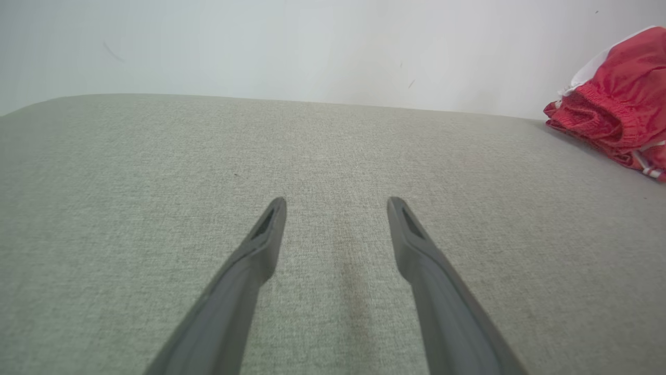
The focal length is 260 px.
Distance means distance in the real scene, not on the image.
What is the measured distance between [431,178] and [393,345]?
0.449 feet

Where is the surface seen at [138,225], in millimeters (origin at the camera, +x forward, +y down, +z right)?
(148, 27, -114)

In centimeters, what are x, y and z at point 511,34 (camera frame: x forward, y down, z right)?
(49.1, -29.2, 36.5)

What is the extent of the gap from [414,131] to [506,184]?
0.355 ft

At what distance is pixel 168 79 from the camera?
0.46 metres

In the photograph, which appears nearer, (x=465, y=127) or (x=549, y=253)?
(x=549, y=253)

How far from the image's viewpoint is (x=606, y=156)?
0.31 meters

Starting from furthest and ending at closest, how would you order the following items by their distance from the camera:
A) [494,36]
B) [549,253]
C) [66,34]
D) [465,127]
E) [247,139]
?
[494,36], [66,34], [465,127], [247,139], [549,253]

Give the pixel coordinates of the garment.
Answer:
(619, 104)

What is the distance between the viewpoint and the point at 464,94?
1.811 feet

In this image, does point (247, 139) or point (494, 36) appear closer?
point (247, 139)

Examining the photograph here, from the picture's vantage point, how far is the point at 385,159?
0.23m

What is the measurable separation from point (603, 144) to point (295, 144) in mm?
404

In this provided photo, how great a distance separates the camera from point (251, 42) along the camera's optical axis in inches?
17.38

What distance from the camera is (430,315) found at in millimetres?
64

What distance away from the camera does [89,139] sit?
0.21 meters

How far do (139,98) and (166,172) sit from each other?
0.621 ft

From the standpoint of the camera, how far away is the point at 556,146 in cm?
31.1
